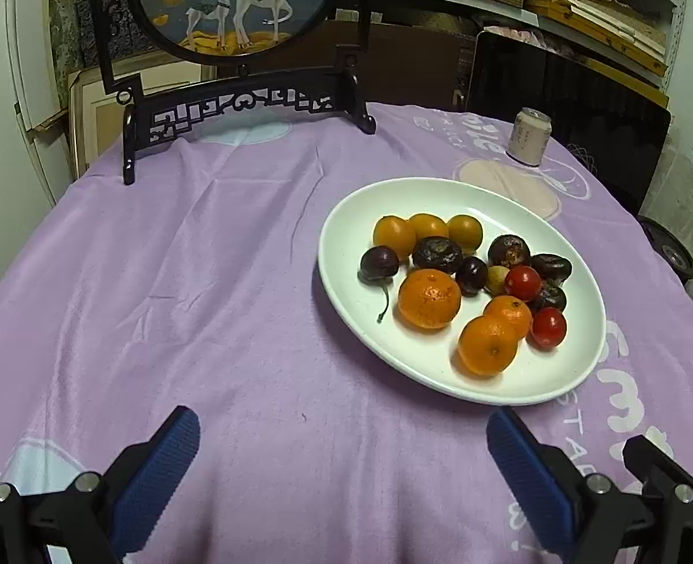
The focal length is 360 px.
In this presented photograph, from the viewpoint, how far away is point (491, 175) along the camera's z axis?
465mm

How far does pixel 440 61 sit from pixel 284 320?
3.829 ft

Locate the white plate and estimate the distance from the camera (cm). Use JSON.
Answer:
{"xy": [341, 263], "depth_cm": 28.3}

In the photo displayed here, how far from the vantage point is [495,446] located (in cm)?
10.1

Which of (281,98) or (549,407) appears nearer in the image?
(549,407)

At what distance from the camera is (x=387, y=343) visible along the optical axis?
23.9 cm

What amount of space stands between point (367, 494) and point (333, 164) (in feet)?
1.245

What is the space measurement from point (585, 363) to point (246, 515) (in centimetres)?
25.2

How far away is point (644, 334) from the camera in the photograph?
0.901 feet

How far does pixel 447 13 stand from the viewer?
38.29 inches

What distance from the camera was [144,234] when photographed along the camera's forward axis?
12.78 inches

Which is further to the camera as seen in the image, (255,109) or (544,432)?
(255,109)

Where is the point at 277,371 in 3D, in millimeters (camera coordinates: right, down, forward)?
(-46, 59, 229)

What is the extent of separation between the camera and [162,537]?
140mm

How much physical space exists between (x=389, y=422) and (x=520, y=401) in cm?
8.4

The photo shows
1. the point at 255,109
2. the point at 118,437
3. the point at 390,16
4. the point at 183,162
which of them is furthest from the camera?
the point at 390,16

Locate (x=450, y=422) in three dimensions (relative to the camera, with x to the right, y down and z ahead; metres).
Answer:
(0.068, 0.091, 0.213)

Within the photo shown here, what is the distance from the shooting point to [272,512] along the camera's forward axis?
0.163m

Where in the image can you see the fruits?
[463, 280]

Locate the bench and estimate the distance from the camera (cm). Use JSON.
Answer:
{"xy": [168, 298], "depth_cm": 26.4}
